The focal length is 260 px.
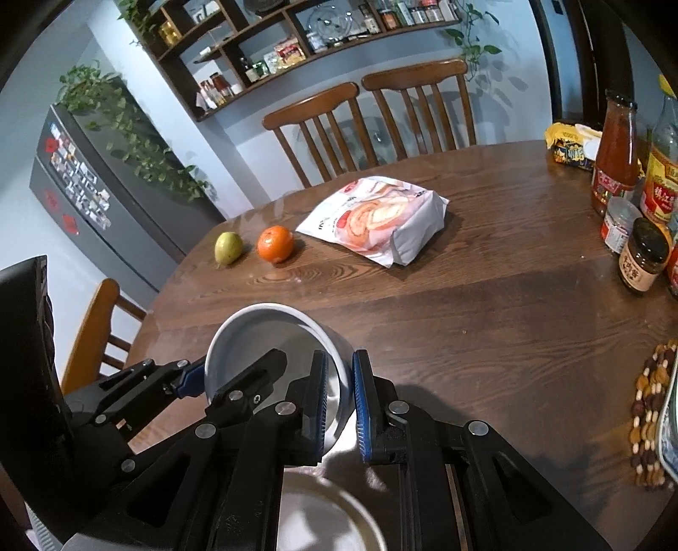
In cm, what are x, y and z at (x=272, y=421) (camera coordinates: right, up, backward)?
(-2.0, -4.0, -7.1)

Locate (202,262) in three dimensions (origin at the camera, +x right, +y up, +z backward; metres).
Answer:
(-0.317, 0.066, -0.558)

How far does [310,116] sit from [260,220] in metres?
0.684

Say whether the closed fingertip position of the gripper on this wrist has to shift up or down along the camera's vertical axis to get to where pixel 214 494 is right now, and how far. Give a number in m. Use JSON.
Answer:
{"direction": "down", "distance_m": 0.020}

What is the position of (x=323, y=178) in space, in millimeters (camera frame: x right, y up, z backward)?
(-62, 521, -1140)

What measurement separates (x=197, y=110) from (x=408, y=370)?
1.408m

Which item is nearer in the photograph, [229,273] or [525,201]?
[525,201]

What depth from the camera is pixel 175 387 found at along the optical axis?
0.370ft

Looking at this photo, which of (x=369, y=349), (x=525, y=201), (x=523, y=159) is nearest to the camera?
(x=369, y=349)

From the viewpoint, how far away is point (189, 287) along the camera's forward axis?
518 mm

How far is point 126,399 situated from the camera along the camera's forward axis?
3.57 inches

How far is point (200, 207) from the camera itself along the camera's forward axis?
4.303 ft

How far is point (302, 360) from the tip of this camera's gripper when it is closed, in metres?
0.035

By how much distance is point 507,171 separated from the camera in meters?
0.339

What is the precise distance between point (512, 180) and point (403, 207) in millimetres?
226

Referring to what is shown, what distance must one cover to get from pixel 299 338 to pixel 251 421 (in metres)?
0.074

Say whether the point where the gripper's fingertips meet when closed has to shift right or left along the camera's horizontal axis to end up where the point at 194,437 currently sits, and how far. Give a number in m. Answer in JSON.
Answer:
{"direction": "left", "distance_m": 0.044}

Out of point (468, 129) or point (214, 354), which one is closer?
point (214, 354)

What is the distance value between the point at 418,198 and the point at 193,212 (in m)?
1.374

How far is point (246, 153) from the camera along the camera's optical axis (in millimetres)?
1264

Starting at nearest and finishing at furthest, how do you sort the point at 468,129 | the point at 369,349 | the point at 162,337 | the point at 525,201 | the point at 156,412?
the point at 156,412 < the point at 369,349 < the point at 525,201 < the point at 162,337 < the point at 468,129

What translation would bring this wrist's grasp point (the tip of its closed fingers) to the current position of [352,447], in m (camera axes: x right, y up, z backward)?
(0.013, -0.107, -0.080)

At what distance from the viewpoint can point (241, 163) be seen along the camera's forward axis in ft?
4.215

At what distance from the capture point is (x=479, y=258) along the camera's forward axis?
0.273 metres

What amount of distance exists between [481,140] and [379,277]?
1242mm

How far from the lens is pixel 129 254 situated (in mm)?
1116
